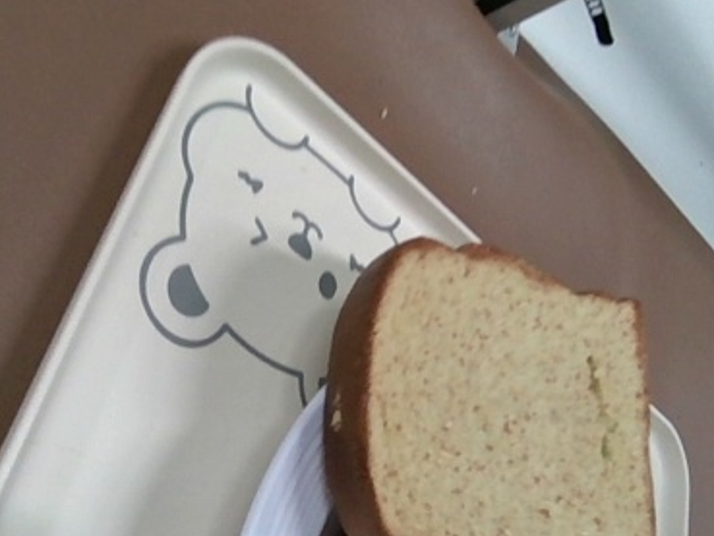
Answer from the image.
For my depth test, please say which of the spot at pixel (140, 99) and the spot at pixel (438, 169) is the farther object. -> the spot at pixel (438, 169)
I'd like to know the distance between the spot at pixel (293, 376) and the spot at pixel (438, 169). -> 0.135 metres
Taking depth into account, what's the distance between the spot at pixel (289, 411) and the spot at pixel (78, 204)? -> 0.099 metres
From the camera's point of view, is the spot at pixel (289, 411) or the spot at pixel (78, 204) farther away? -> the spot at pixel (289, 411)
